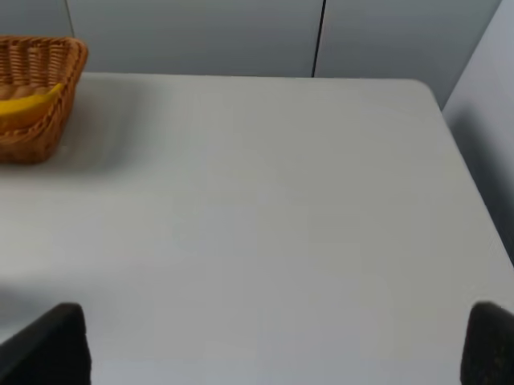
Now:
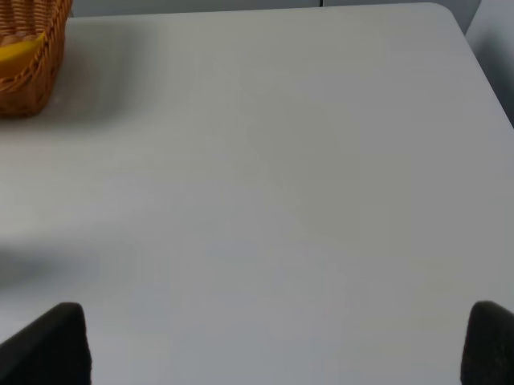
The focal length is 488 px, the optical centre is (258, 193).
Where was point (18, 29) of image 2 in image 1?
[31, 81]
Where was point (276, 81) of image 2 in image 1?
[268, 143]
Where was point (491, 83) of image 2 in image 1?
[466, 154]
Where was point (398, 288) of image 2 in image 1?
[369, 346]
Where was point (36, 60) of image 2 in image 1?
[49, 115]
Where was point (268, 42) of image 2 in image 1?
[262, 107]
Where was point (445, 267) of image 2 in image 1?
[412, 328]
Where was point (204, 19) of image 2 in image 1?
[205, 82]
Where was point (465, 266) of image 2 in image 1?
[430, 328]
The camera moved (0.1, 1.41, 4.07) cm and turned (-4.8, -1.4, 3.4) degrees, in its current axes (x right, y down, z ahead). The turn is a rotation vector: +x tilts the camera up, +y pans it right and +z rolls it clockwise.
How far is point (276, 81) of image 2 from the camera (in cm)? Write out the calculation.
In image 1: (268, 143)
Lens distortion: small
Corrected for the turn = (268, 143) rotated by (4.8, 1.4, -3.4) degrees = (276, 100)
Disparity in y = 100 − 81 = 19 px
Pixels from centre = 100 − 193 = -93 px
Depth = (focal length × move down − pixels from centre × move ahead) ÷ disparity = (488 × 1.41 − (-93) × 4.07) ÷ 19 = (688.08 − (-378.51)) ÷ 19 = 1066.59 ÷ 19 = 56.1 cm
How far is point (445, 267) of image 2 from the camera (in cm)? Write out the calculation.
In image 1: (412, 328)
Lens distortion: small
Corrected for the turn = (412, 328) rotated by (4.8, 1.4, -3.4) degrees = (429, 276)
Disparity in x = 429 − 445 = -16 px
Pixels from centre = 429 − 258 = 171 px
Depth = (focal length × move right − pixels from centre × move ahead) ÷ disparity = (488 × 0.1 − 171 × 4.07) ÷ (-16) = (48.8 − 695.97) ÷ (-16) = -647.17 ÷ (-16) = 40.4 cm
